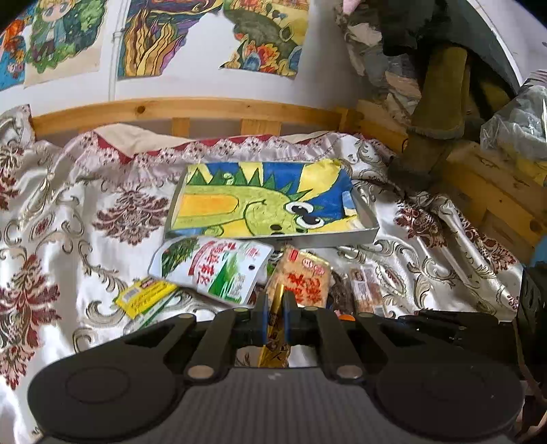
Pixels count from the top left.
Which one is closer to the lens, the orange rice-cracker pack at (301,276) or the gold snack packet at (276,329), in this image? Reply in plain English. The nearer one is the gold snack packet.
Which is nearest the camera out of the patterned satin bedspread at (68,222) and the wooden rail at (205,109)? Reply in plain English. Going with the patterned satin bedspread.
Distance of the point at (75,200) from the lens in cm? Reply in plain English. Depth: 36.2 centimetres.
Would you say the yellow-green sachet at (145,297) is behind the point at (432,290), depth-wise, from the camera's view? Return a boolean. false
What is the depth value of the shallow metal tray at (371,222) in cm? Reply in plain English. That's 43.0 centimetres.
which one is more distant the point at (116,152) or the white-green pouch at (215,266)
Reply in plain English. It's the point at (116,152).
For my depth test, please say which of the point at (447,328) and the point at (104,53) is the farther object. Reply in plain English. That would be the point at (104,53).
